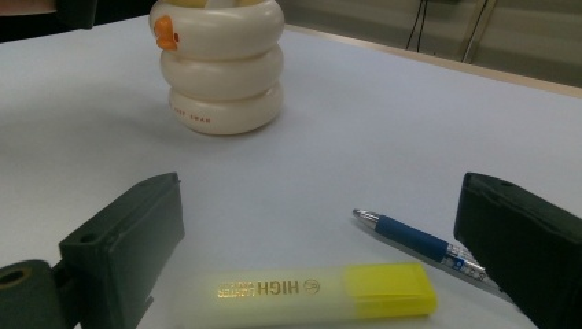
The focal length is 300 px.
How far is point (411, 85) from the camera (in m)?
0.34
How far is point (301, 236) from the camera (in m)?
0.18
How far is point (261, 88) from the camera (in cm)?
23.7
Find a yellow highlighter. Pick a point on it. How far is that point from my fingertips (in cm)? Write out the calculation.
Where the fingertips would meet: pixel (314, 181), depth ~ 11.2 cm
Yellow highlighter: pixel (323, 289), depth ~ 13.6 cm
Forward = object depth - fingertip depth = 13.6 - 11.2 = 2.4 cm
Right of the fingertips ~ 0.6 cm
Down from the fingertips ~ 5.1 cm
Distance = sqrt(forward**2 + right**2 + down**2) = sqrt(2.4**2 + 0.6**2 + 5.1**2) = 5.7 cm
